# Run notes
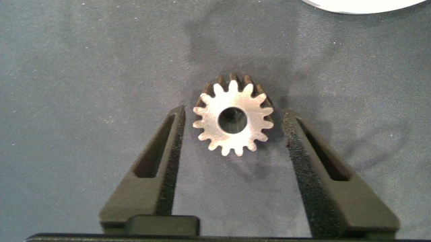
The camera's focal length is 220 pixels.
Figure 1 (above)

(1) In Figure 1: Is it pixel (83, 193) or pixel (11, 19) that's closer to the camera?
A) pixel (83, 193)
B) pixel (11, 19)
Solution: B
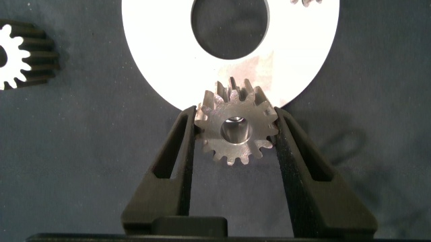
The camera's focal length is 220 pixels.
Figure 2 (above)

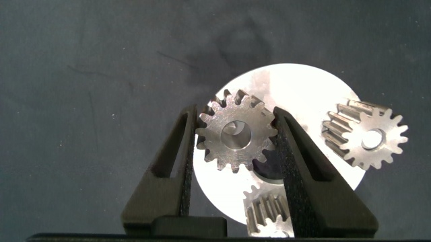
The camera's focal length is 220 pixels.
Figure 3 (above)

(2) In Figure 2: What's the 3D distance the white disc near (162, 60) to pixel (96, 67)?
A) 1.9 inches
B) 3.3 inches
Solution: A
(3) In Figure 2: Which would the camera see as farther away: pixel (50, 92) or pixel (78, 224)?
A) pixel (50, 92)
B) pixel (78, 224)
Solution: B
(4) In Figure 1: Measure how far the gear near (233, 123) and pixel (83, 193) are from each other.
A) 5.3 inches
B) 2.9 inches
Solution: A
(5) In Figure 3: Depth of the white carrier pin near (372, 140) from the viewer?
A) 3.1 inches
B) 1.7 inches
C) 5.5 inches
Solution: C
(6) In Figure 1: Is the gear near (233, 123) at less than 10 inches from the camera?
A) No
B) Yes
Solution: B
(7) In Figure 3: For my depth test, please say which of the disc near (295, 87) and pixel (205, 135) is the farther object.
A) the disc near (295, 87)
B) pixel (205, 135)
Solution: A
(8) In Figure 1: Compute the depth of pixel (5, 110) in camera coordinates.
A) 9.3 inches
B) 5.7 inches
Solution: B
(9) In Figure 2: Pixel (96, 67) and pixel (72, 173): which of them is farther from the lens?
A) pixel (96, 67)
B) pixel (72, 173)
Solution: B
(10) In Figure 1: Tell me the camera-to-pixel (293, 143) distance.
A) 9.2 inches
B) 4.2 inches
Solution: B
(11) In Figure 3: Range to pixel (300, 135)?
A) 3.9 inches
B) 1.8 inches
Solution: A
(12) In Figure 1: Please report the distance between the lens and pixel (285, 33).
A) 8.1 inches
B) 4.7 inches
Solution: B
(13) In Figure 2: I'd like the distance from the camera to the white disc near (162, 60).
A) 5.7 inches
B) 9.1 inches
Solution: A
